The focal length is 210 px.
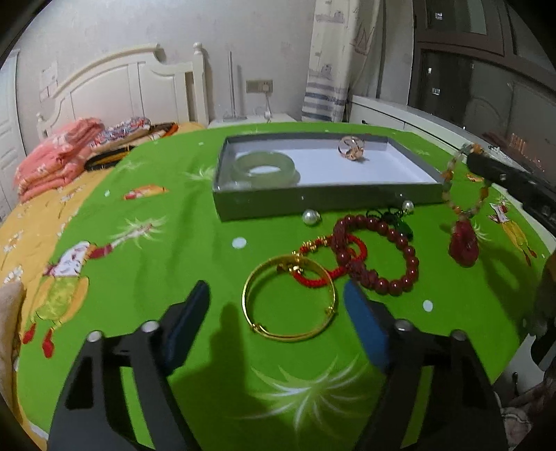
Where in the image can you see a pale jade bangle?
(266, 168)

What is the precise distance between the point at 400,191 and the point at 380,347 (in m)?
0.185

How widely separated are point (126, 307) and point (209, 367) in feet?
0.262

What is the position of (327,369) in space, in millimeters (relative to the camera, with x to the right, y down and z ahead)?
(28, 80, 100)

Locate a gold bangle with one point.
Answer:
(290, 298)

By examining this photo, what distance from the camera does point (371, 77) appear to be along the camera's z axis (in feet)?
2.595

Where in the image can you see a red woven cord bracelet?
(330, 257)

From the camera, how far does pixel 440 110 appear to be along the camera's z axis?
2.464ft

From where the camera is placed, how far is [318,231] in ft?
0.615

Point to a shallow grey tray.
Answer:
[313, 201]

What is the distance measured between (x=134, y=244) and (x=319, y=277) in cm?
16.9

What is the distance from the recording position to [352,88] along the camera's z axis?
817 mm

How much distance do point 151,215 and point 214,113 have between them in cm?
130.2

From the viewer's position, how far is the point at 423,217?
0.205 meters

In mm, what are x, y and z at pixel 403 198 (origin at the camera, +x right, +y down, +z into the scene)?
(141, -33, 209)

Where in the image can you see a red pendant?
(463, 243)

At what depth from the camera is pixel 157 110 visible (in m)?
1.090

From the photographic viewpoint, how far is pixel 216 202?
0.183m

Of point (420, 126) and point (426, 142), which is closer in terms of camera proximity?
point (426, 142)

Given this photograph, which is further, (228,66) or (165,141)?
(228,66)

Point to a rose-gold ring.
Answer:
[352, 148]

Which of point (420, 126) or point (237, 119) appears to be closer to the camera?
point (420, 126)

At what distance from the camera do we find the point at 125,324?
0.113 m
